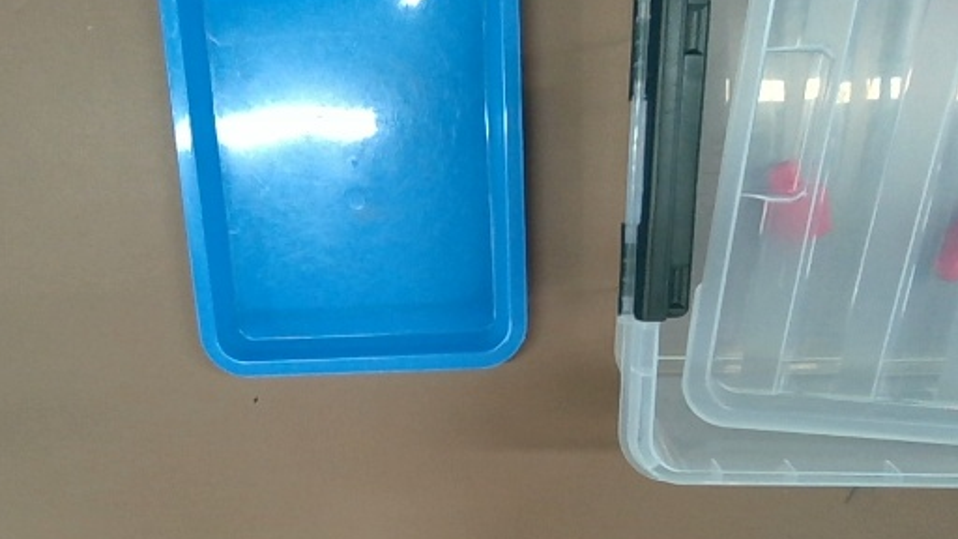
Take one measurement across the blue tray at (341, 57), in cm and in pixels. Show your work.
Physical size ≈ 26.3 cm
Edge pixels: (178, 153), (520, 138)
Apparent size = √((520 − 178)² + (153 − 138)²) = 342 px
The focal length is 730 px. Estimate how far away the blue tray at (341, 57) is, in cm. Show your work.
Depth = focal length × physical size ÷ apparent size = 730 × 26.3 ÷ 342 = 56.1 cm
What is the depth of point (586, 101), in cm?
55.8
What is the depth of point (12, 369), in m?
0.635
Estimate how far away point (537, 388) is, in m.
0.613
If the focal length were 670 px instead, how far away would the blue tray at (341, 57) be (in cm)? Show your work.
Depth = focal length × physical size ÷ apparent size = 670 × 26.3 ÷ 342 = 51.5 cm
